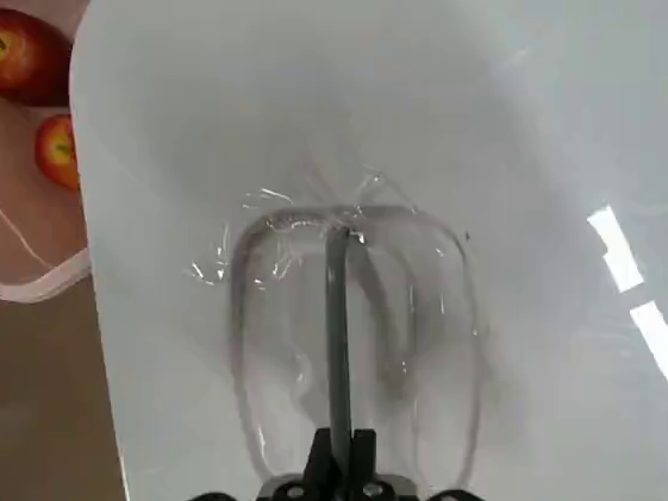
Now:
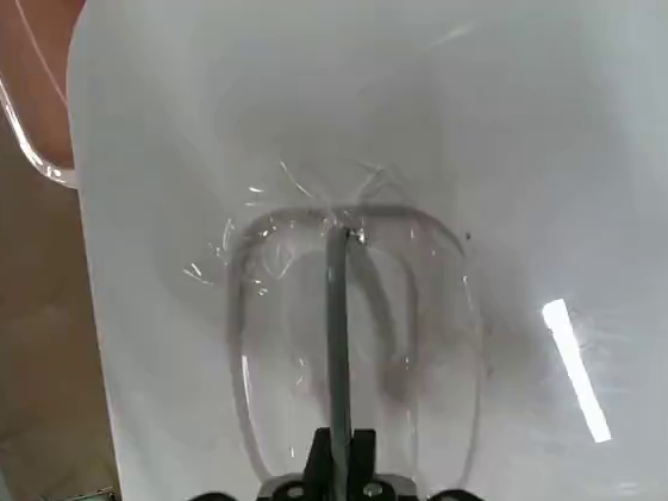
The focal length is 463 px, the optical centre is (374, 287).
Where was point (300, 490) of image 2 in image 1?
on the gripper
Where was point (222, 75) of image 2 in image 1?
[192, 233]
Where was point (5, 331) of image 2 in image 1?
out of view
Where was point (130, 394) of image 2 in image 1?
out of view
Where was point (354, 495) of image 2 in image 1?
on the gripper
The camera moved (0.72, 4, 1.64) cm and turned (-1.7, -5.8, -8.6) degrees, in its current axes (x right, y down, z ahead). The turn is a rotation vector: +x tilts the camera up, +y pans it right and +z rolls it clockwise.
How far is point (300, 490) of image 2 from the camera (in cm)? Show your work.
Same point in image 1: it moves with the camera, so can't triangulate
Depth by eye: about 10.9 cm
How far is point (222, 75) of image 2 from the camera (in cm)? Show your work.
Same point in image 1: (192, 233)
Lens distortion: small
Corrected for the turn = (192, 233) rotated by (1.7, 5.8, 8.6) degrees = (254, 199)
Disparity in y = 199 - 75 = 124 px
Pixels from centre = 199 - 287 = -88 px
Depth = (focal length * move down - pixels from centre * move ahead) / disparity = (463 * 4 - (-88) * 1.64) / 124 = (1852 - (-144.32)) / 124 = 1996.32 / 124 = 16.1 cm
